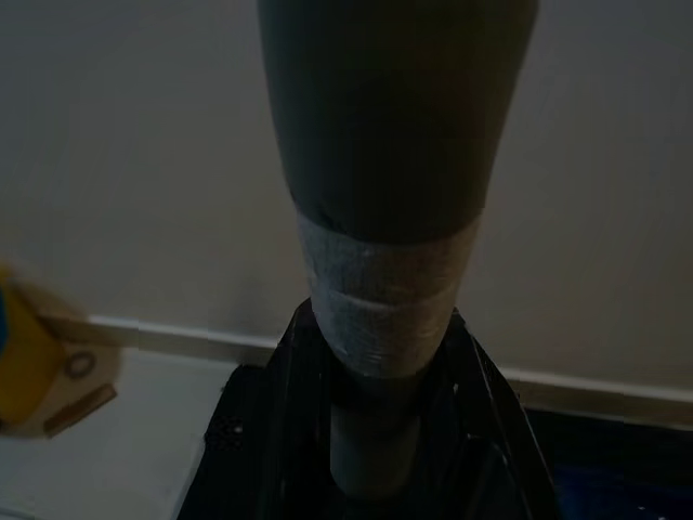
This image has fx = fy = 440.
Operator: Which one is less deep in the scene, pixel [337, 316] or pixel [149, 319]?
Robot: pixel [337, 316]
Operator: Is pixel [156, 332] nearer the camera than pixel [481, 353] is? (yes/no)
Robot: no
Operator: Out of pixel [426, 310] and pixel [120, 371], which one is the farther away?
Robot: pixel [120, 371]
